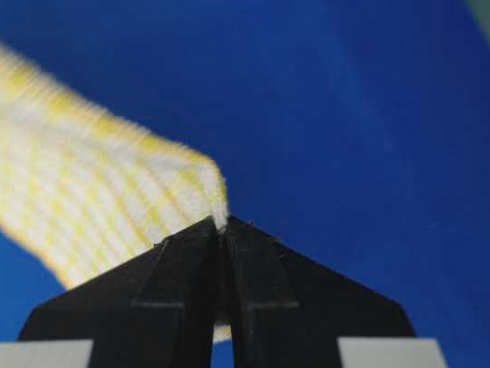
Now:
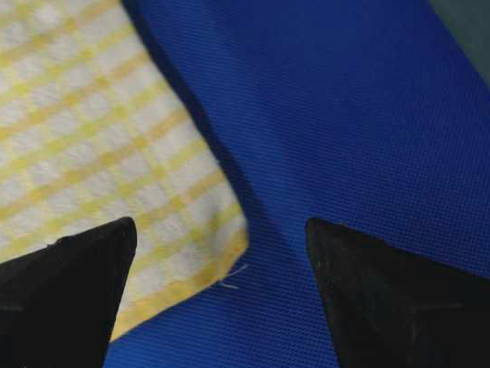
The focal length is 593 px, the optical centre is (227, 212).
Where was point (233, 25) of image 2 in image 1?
out of view
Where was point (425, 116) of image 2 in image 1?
[443, 35]
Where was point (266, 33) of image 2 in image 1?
out of view
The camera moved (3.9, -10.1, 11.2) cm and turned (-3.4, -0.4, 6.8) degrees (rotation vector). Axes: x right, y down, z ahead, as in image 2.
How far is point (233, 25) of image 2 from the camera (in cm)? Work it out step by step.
Same point in image 1: out of view, so can't triangulate
Estimated depth ~ 24.3 cm
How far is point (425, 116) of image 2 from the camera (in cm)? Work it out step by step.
Same point in image 1: (443, 35)
Lens distortion: small
With the camera's turn undone = (443, 35) rotated by (3.4, 0.4, -6.8) degrees = (427, -30)
Disparity in y = -30 - 116 = -146 px
Pixels from centre = -30 - 212 = -242 px
Depth = (focal length * move down - pixels from centre * move ahead) / disparity = (593 * (-10.1) - (-242) * 11.2) / (-146) = (-5989.3 - (-2710.4)) / (-146) = -3278.9 / (-146) = 22.5 cm
